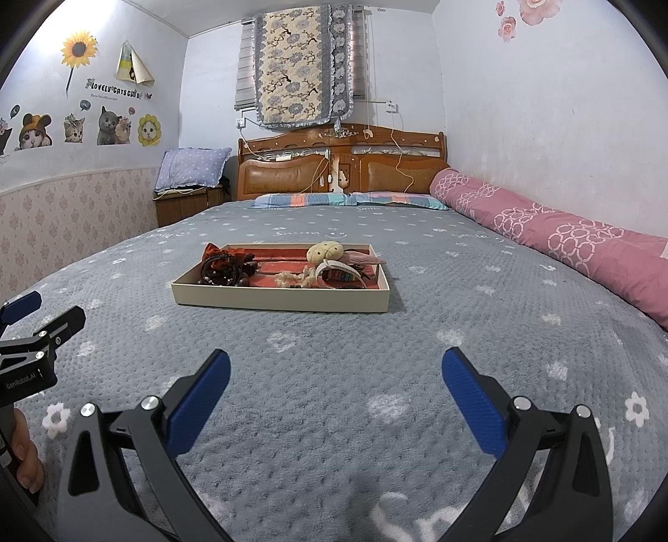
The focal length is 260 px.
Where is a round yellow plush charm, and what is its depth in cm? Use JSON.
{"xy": [318, 253], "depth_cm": 40.4}
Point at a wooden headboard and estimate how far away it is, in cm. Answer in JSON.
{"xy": [295, 162], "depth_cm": 194.5}
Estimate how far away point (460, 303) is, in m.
0.36
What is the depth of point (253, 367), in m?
0.24
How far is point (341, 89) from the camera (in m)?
1.70
